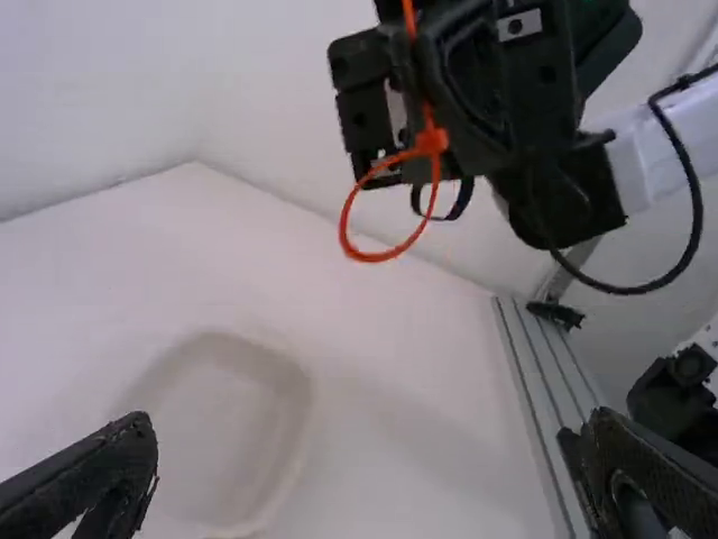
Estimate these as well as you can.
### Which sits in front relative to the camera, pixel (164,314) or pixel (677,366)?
Pixel (677,366).

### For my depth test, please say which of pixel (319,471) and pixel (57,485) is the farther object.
Pixel (319,471).

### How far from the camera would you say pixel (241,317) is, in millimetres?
Around 517 millimetres.

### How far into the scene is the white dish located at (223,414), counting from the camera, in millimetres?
Around 381 millimetres.

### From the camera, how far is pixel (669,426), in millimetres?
Around 343 millimetres.

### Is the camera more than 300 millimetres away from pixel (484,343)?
Yes.

